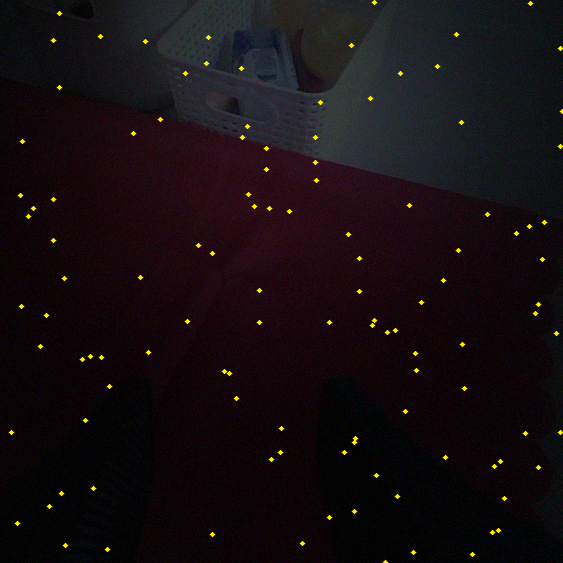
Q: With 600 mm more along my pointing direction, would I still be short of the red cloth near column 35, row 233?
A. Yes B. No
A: B
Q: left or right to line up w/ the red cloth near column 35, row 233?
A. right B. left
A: B
